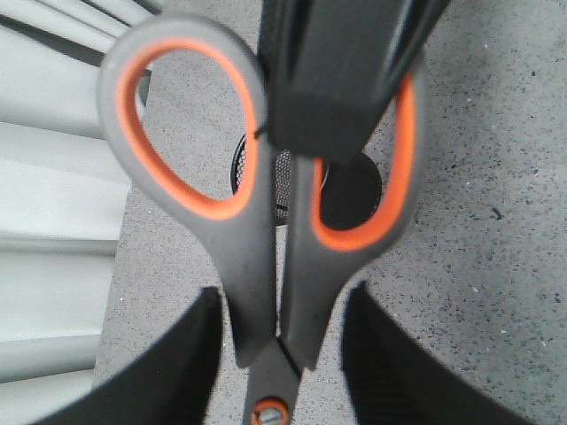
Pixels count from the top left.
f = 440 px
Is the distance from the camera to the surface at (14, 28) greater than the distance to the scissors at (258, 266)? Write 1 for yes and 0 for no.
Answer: 1
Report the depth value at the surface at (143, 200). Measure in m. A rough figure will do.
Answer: 0.54
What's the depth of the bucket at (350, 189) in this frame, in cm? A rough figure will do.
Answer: 35
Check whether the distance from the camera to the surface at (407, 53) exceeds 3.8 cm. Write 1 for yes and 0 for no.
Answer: 1
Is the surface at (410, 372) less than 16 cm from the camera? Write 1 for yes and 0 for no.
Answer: 1
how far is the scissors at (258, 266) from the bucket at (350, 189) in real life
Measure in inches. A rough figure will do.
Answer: 10
